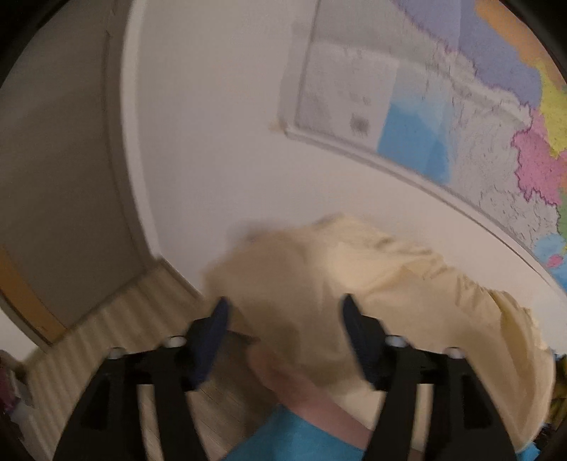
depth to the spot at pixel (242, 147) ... 0.389 m.
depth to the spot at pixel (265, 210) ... 0.435 m.
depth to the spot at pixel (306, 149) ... 0.316 m.
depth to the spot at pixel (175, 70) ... 0.371 m.
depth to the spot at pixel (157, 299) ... 1.028 m.
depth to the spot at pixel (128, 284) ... 1.010 m.
